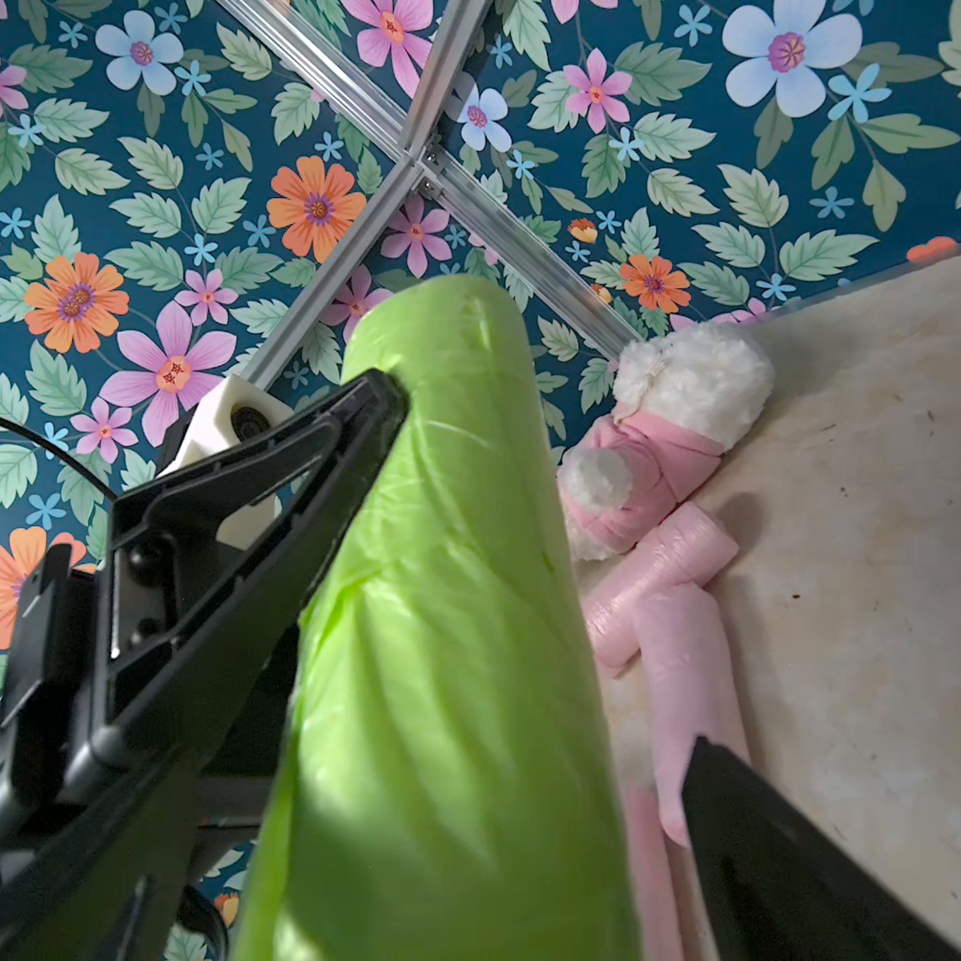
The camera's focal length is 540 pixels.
my fingertips and the light green roll at column 440, row 682: how far apart? Answer: The fingertips are 2.7 centimetres from the light green roll at column 440, row 682.
How far must I push the gripper forward so the fingertips line up with the pink roll at column 685, row 658? Answer: Close to 18.2 centimetres.
Find the left/right offset of the pink roll at column 685, row 658 relative to the tips of the gripper. Answer: Approximately 15.5 centimetres right.
